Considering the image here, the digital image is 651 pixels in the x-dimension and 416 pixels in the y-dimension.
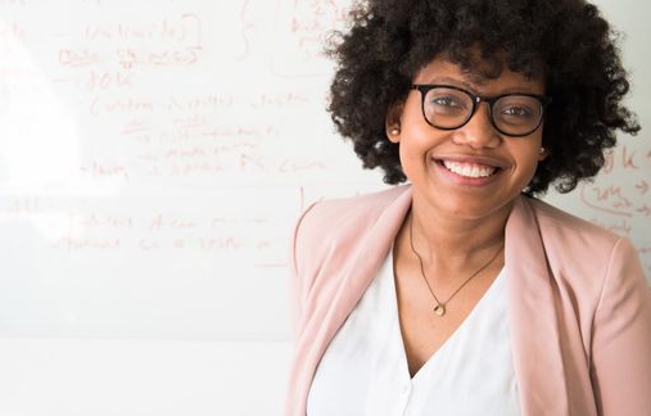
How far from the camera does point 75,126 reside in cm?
143

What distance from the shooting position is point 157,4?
1.36 metres

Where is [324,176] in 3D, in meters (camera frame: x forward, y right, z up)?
(1.39, 0.00, 0.08)

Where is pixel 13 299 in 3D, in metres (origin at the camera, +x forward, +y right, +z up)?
(1.53, -0.83, -0.24)

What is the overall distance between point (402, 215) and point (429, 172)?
0.52ft

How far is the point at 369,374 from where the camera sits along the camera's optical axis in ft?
2.78

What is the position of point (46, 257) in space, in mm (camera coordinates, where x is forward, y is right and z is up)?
(1498, -724, -129)

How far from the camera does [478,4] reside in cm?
77

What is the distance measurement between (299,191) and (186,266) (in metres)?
0.35

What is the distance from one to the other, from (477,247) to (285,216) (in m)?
0.63

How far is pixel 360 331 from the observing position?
2.91ft

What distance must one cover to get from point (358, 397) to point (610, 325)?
1.19ft

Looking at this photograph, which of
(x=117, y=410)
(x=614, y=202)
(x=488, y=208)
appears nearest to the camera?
(x=488, y=208)

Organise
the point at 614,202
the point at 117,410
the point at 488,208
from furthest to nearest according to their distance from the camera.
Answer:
the point at 117,410 > the point at 614,202 > the point at 488,208

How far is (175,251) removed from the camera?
57.5 inches

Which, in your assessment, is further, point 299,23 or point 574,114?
point 299,23

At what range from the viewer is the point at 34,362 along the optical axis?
5.14ft

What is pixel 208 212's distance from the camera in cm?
144

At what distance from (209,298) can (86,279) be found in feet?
1.08

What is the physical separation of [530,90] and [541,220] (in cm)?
20

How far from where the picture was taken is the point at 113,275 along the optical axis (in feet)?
4.88

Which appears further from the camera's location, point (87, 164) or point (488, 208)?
point (87, 164)
